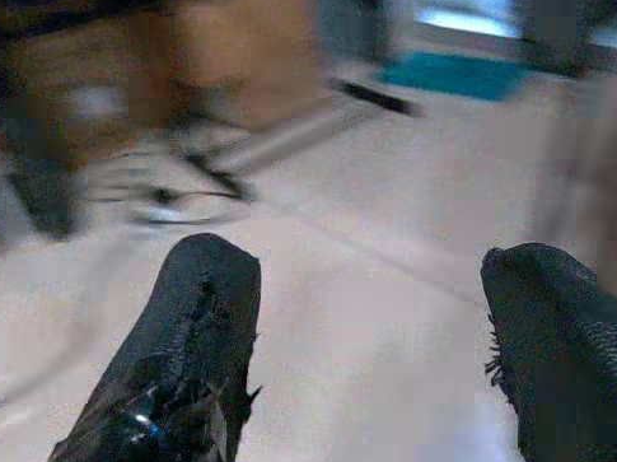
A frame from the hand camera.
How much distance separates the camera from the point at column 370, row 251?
Approximately 109.7 cm

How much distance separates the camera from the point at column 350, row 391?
Approximately 86.4 cm

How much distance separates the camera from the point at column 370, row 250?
Approximately 110.1 cm

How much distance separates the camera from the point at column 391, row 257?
Approximately 107.5 cm

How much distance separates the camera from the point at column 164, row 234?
Approximately 123.2 cm

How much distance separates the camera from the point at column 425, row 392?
Approximately 84.5 cm

